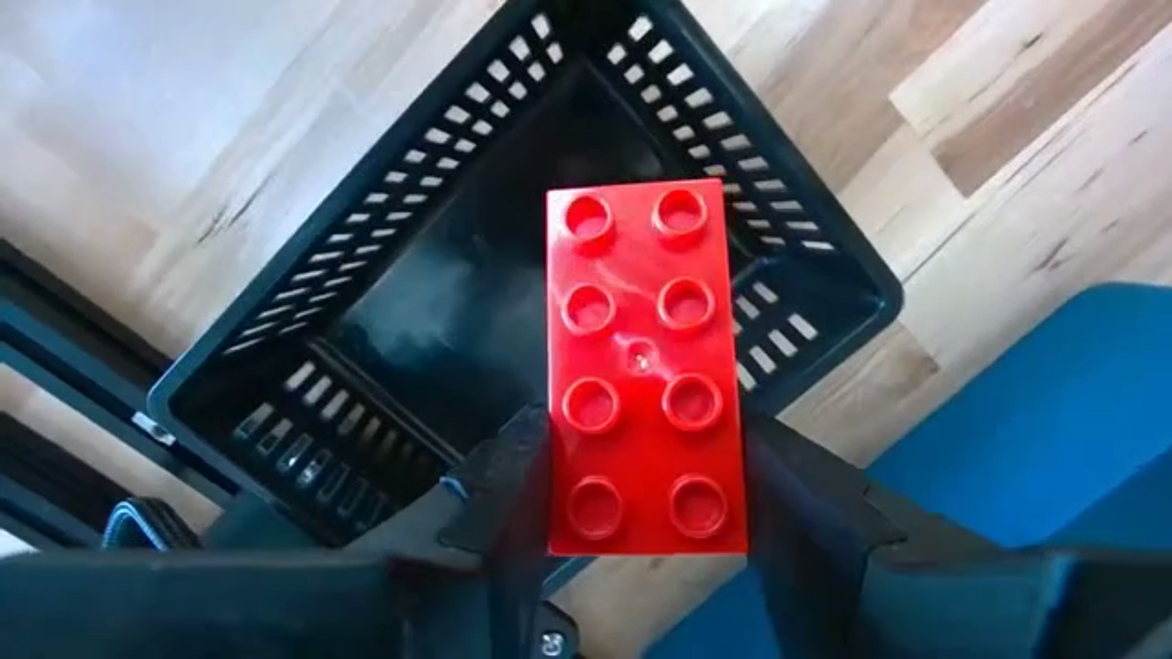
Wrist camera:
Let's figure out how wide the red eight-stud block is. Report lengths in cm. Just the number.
3.0
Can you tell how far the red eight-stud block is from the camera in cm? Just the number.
9.7
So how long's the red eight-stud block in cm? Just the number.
6.1
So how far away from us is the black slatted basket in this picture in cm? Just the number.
19.9
